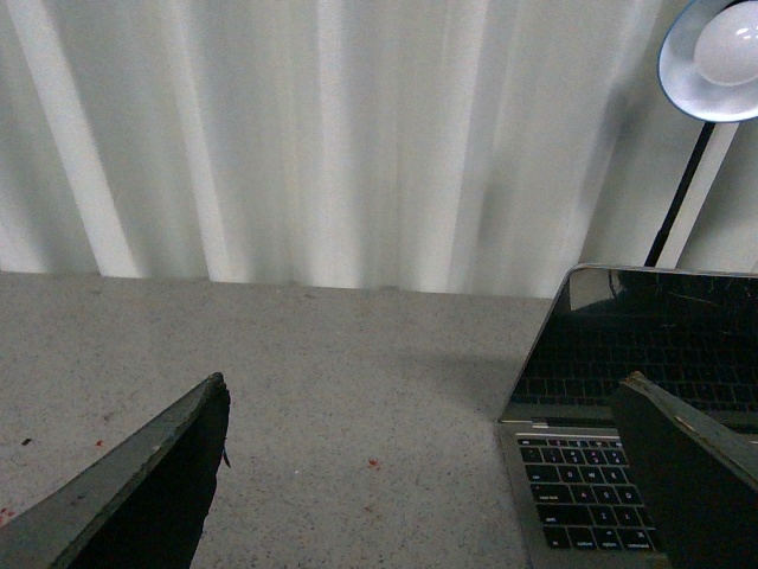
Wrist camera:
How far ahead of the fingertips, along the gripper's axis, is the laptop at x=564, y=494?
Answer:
17.0 centimeters
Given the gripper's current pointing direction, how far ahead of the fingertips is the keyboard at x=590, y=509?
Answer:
15.8 centimeters
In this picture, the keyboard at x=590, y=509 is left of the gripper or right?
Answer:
right
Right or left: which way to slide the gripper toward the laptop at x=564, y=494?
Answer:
right
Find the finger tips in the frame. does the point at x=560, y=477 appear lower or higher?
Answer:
lower
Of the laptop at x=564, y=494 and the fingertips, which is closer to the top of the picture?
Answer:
the fingertips
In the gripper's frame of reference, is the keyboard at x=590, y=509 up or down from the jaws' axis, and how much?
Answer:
down by 26.5 centimeters
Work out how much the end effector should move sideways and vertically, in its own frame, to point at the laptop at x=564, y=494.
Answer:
right by 14.2 centimeters, then down by 26.4 centimeters
